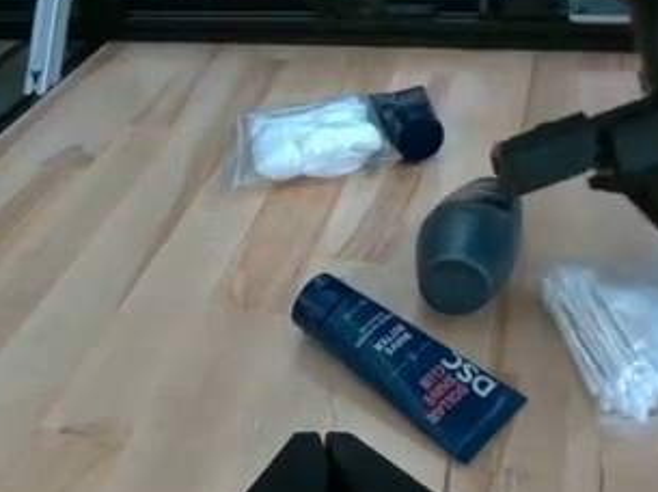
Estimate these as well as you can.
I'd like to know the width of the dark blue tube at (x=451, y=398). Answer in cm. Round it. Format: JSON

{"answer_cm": 3}

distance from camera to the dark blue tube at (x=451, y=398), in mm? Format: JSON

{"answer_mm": 276}

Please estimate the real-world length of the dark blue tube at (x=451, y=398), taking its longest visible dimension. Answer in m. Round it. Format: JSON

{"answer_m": 0.10}

